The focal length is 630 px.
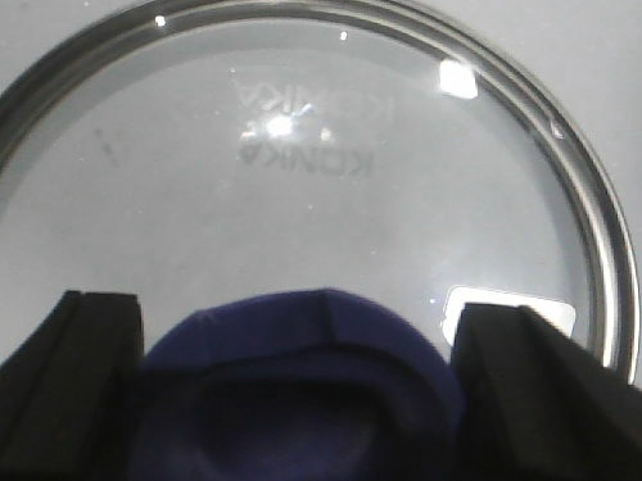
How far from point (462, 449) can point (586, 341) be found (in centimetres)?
8.4

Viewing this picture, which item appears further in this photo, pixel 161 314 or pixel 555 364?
pixel 161 314

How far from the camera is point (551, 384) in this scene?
0.096 metres

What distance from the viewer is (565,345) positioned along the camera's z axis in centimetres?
9.8

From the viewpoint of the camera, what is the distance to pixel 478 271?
0.168 meters

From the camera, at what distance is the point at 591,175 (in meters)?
0.161

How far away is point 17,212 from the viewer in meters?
0.152

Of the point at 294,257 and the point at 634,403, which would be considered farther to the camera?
the point at 294,257

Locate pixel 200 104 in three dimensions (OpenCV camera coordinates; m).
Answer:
(-0.029, -0.033, 0.150)

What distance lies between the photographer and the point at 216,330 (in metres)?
0.099

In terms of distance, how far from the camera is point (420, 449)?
0.102 m

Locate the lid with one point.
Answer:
(271, 191)

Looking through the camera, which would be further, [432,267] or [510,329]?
[432,267]

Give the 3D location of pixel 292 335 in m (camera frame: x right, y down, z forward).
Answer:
(-0.005, 0.015, 0.100)

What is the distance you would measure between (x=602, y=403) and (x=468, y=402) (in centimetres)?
2.3

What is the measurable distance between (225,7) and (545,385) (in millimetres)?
104

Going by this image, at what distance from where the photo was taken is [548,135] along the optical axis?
0.158 metres

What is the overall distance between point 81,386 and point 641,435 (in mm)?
71
